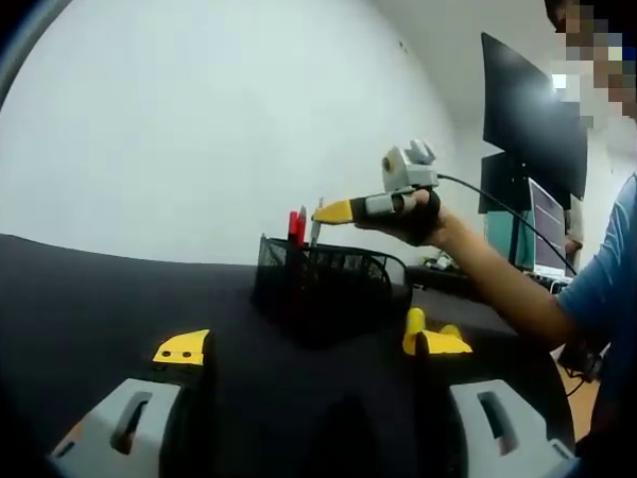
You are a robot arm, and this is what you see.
- the white wall near (204, 118) camera range (cm): 44.7
- the grey pen near (315, 225) camera range (cm): 28.9
- the spot at (186, 310) camera range (cm): 23.2
- the spot at (374, 158) camera range (cm): 93.1
- the spot at (278, 360) camera range (cm): 18.1
